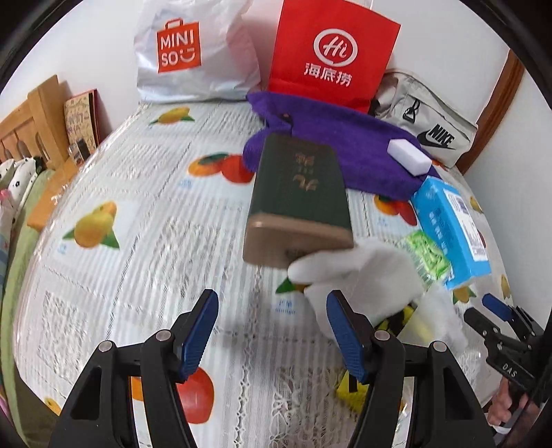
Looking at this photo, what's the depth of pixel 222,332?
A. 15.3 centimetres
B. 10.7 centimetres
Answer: A.
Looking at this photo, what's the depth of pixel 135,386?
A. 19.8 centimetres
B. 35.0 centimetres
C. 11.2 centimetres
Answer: C.
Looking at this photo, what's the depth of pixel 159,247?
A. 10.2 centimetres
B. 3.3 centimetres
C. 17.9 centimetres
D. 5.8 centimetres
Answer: C.
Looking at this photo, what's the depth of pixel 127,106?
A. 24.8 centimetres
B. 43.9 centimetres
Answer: B.
